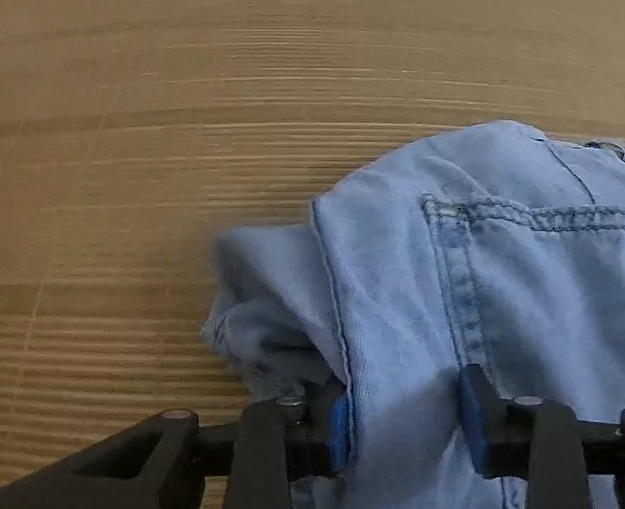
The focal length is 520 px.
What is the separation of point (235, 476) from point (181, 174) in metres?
0.24

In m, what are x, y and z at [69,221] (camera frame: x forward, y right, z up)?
(0.274, -0.141, 0.017)

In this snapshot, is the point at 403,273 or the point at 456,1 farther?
the point at 456,1

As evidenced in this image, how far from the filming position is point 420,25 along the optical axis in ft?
1.33

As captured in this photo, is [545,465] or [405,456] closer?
[545,465]

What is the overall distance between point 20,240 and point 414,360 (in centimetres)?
24.0

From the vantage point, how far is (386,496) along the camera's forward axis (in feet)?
0.43

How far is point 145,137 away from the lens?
314 millimetres

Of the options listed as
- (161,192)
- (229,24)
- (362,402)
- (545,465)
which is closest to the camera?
(545,465)

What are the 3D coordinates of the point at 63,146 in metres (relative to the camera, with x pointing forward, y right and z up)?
(0.310, -0.167, 0.068)

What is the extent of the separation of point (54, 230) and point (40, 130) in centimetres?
9.7

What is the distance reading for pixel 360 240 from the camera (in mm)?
142

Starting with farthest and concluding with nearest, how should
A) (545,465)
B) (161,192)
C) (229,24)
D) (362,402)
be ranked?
1. (229,24)
2. (161,192)
3. (362,402)
4. (545,465)

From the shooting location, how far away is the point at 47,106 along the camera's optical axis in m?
0.33

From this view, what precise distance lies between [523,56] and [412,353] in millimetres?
357

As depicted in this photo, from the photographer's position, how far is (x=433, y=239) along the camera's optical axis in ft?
0.48

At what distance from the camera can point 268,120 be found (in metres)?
0.32

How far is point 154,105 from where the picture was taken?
332 mm

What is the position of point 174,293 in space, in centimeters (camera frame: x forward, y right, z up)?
(24.7, -6.8, -1.9)

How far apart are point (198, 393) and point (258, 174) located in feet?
0.43

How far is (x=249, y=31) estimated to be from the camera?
387 mm

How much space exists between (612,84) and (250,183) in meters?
0.32

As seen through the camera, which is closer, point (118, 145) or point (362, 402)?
point (362, 402)
